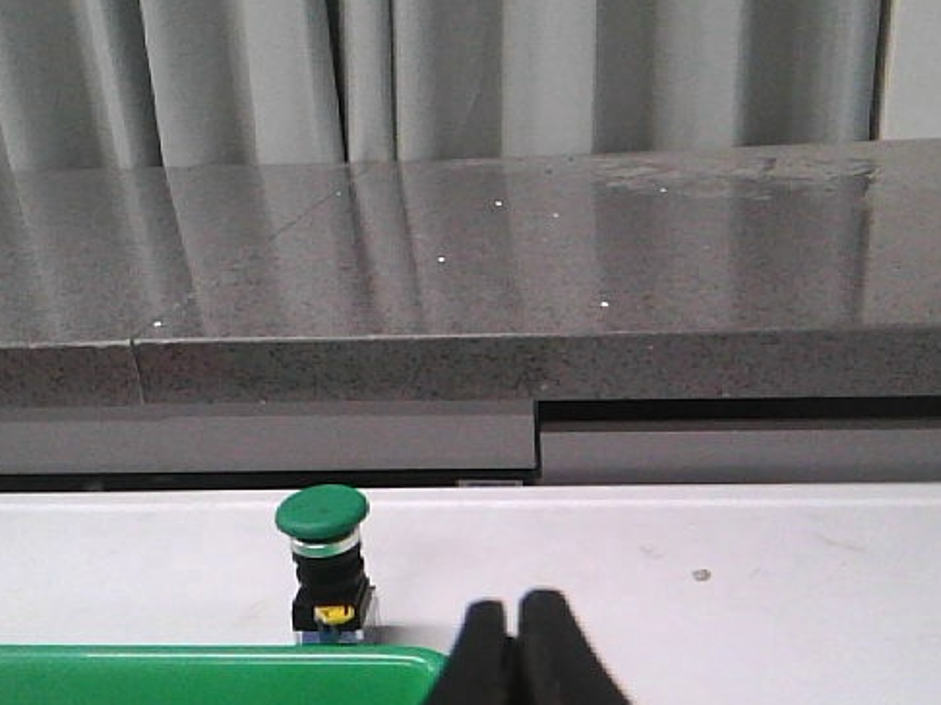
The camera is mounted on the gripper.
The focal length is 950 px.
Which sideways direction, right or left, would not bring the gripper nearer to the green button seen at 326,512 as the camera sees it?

right

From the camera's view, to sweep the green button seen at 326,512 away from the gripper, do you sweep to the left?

yes

